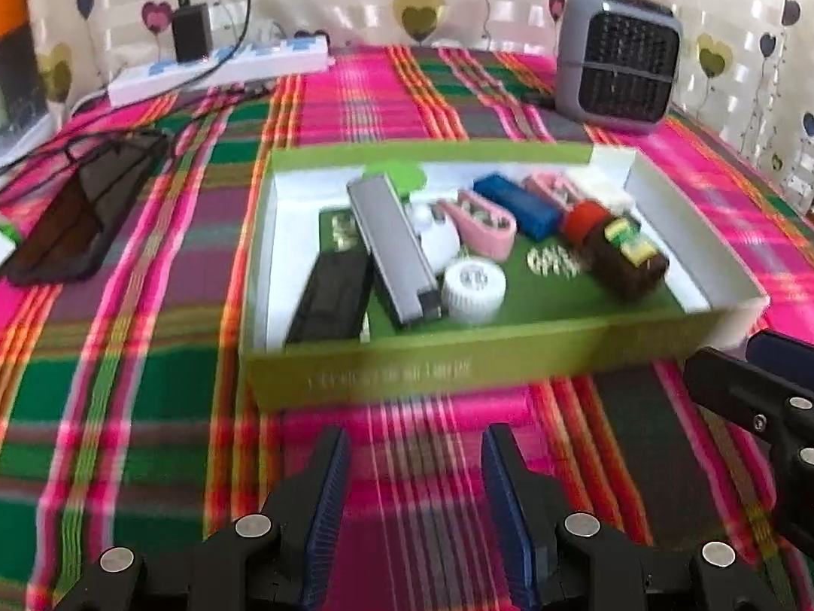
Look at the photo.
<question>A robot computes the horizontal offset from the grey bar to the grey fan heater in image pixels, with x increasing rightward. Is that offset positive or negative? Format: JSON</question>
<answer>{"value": "positive"}</answer>
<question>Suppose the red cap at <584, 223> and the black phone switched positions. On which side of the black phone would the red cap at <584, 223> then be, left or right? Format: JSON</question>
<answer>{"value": "left"}</answer>
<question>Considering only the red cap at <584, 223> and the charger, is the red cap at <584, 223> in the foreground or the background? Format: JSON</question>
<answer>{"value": "the foreground"}</answer>
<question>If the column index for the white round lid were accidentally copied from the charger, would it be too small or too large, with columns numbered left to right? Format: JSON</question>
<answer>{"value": "too small"}</answer>
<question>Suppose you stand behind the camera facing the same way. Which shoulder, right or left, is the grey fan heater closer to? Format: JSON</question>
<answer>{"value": "right"}</answer>
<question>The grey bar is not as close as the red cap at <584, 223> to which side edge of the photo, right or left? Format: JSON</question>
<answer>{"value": "right"}</answer>
